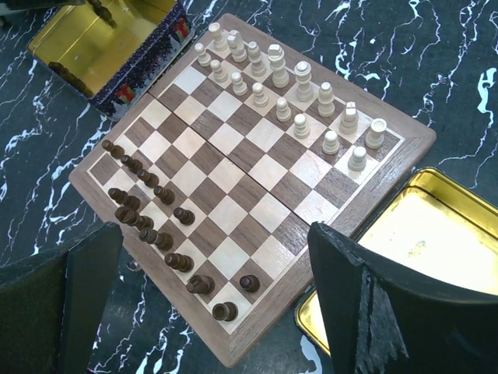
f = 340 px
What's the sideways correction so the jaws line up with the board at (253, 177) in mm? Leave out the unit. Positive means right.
33
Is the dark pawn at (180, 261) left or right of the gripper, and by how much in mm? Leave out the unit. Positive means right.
-37
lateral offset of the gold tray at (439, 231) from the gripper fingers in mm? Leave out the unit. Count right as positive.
197
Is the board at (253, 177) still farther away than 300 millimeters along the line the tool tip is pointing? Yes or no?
no
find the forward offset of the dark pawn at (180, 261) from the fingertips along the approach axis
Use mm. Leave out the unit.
65
